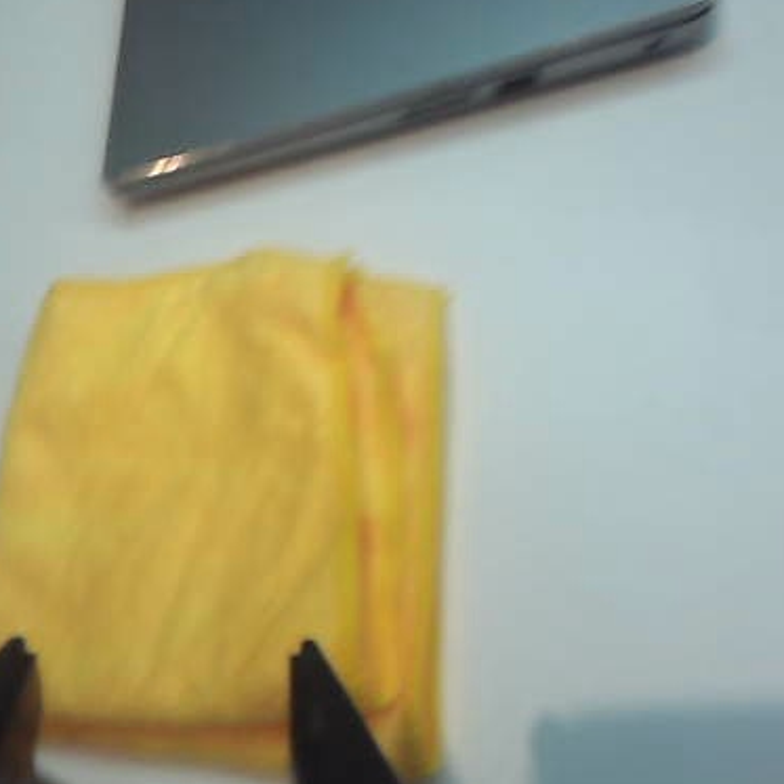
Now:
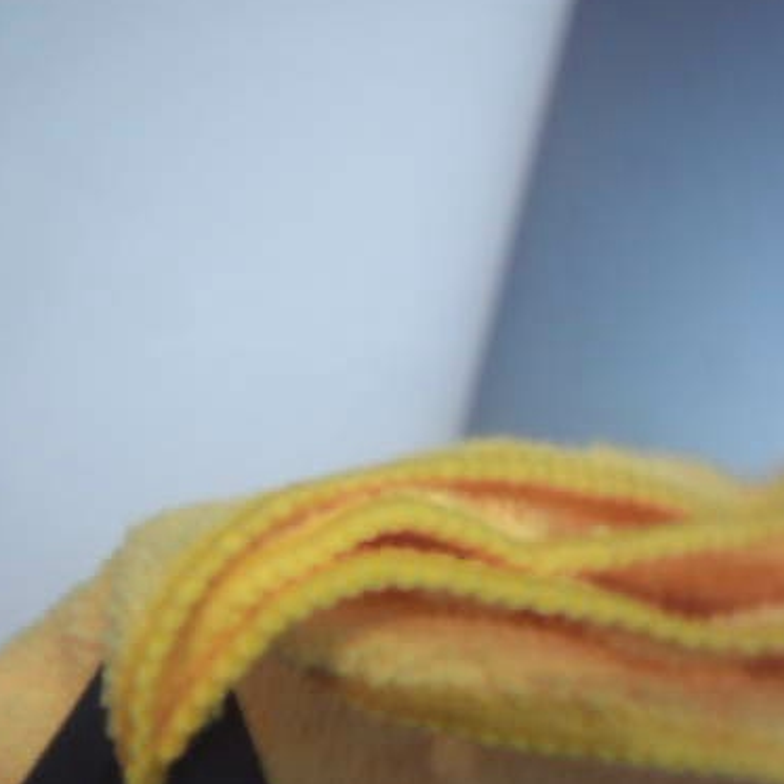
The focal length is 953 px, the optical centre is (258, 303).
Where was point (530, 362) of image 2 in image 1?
[150, 85]
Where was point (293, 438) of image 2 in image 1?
[9, 208]
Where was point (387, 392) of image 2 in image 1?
[69, 153]
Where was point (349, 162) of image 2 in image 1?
[13, 21]
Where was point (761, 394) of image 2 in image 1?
[285, 49]
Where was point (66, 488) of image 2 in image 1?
out of view
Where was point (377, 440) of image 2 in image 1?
[68, 184]
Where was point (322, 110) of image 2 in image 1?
out of view
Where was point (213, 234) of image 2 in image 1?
out of view
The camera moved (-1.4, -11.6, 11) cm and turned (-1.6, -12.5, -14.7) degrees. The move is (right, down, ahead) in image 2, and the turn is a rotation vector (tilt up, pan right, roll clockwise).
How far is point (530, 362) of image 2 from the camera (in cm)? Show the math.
Same point in image 1: (150, 85)
Lens distortion: small
Without the rotation = (150, 85) rotated by (1.6, 12.5, 14.7) degrees = (420, 62)
Shift in y = 62 - 362 = -300 px
Pixels from centre = 62 - 303 = -241 px
Depth = (focal length × move down - pixels from centre × move ahead) / shift = (953 × (-11.6) - (-241) × 11) / (-300) = (-11054.8 - (-2651)) / (-300) = -8403.8 / (-300) = 28.0 cm
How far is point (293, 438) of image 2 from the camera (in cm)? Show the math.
Same point in image 1: (9, 208)
Lens distortion: small
Without the rotation = (9, 208) rotated by (1.6, 12.5, 14.7) degrees = (254, 152)
Shift in y = 152 - 438 = -286 px
Pixels from centre = 152 - 303 = -151 px
Depth = (focal length × move down - pixels from centre × move ahead) / shift = (953 × (-11.6) - (-151) × 11) / (-286) = (-11054.8 - (-1661)) / (-286) = -9393.8 / (-286) = 32.8 cm
